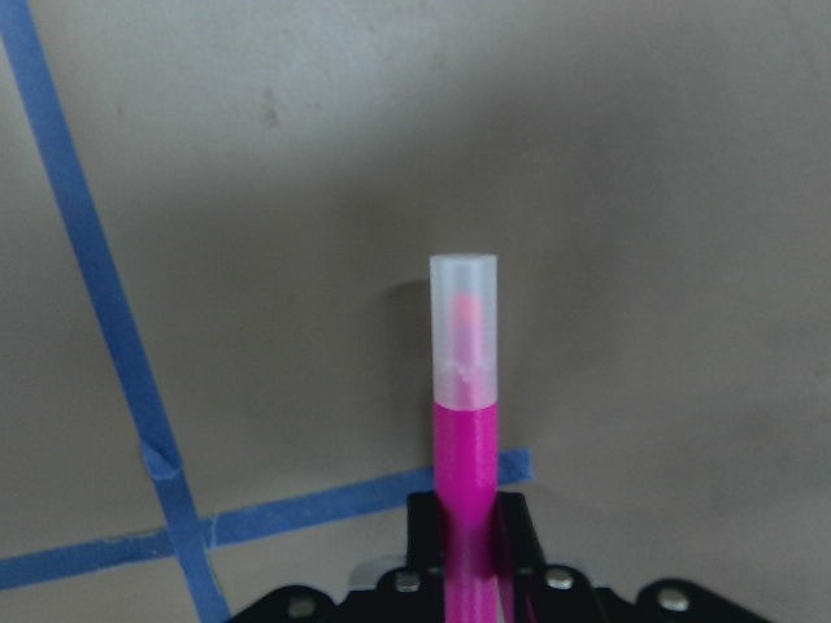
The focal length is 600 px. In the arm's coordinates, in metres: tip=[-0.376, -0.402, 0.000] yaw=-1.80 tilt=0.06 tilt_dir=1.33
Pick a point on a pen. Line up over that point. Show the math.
Pen: at (462, 279)
Where the gripper would land: (465, 529)
Error right in the picture ≈ 0.000 m
Error up in the picture ≈ 0.067 m
Picture right, in the arm's axes = (cos(yaw), sin(yaw)) = (cos(-1.80), sin(-1.80)) = (-0.227, -0.974)
Picture up, in the arm's axes = (-sin(yaw), cos(yaw)) = (0.974, -0.227)
Move = error right · picture right + error up · picture up = 0.000 · (-0.227, -0.974) + 0.067 · (0.974, -0.227) = (0.065, -0.015) m
New position = tip + move = (-0.376, -0.402) + (0.065, -0.015) = (-0.311, -0.417) m
Length of the move = √(0.065² + (-0.015)²) = 0.067 m
Lined up to begin with (within 0.02 m)? 0.067 ≥ 0.02, so no
